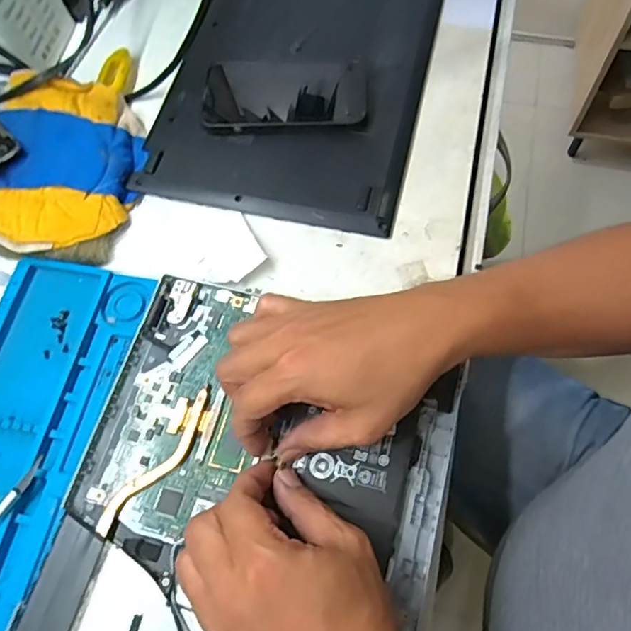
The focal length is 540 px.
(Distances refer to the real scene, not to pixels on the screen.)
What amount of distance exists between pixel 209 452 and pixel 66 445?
111 mm

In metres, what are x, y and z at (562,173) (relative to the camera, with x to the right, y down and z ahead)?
(0.640, -0.367, 1.300)

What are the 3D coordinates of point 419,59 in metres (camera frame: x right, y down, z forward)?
(0.104, -0.254, 0.508)

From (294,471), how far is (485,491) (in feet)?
0.832

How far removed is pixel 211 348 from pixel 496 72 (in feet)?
1.249

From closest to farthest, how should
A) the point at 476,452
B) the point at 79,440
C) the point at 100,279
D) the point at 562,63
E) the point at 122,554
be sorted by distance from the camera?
the point at 122,554 < the point at 79,440 < the point at 100,279 < the point at 476,452 < the point at 562,63

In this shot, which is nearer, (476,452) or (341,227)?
(341,227)

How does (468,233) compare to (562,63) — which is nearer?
(468,233)

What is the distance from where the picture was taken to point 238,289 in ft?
1.459

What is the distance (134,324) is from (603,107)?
3.809ft

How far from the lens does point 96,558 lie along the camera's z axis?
1.197 feet

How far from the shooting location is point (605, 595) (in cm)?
26.9

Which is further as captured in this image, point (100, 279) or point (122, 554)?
point (100, 279)

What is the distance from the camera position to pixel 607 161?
1247 millimetres

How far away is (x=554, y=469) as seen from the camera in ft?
1.641

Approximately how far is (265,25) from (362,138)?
0.183 meters

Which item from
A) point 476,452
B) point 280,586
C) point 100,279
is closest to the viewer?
point 280,586

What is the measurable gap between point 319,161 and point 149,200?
0.155 m

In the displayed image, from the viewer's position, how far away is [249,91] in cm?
88.1

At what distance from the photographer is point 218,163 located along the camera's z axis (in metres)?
0.482

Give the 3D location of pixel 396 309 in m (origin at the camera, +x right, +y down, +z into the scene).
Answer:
(0.050, -0.004, 0.319)

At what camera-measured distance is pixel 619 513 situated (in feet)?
0.921

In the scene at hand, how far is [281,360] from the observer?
0.318m
